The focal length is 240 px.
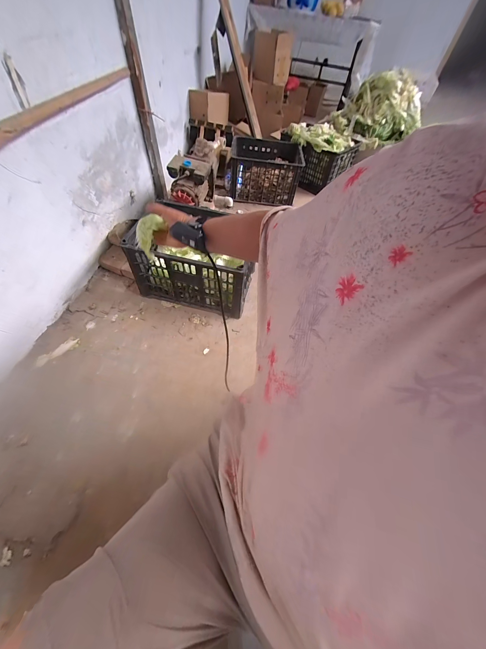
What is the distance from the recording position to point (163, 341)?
37.28 inches

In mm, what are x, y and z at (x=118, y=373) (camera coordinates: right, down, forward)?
(-445, 175, 840)

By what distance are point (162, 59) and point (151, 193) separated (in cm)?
54.8

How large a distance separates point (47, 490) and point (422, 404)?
0.941m

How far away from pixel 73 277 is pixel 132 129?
70.0 cm

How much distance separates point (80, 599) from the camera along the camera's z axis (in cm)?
24.9

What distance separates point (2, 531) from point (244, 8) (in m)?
2.385

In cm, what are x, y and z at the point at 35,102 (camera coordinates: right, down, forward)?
(-60.4, -64.7, 68.6)

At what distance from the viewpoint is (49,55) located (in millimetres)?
694

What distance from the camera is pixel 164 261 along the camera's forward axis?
2.847 feet

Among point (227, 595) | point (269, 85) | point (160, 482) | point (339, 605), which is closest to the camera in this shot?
point (339, 605)

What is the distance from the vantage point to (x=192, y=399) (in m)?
0.807

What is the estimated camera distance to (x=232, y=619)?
0.917ft

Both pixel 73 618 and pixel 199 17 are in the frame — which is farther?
pixel 199 17

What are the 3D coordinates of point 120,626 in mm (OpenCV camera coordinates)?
(-124, 304, 237)

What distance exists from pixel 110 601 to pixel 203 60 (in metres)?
1.985

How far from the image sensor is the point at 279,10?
48.64 inches

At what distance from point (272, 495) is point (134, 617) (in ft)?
0.716

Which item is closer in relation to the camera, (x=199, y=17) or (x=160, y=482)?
(x=160, y=482)

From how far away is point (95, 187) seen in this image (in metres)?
0.965

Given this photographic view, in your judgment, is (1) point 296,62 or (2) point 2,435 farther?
(1) point 296,62

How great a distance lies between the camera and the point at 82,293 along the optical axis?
1.033 meters

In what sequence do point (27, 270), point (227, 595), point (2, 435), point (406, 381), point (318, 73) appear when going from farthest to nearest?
1. point (318, 73)
2. point (27, 270)
3. point (2, 435)
4. point (227, 595)
5. point (406, 381)
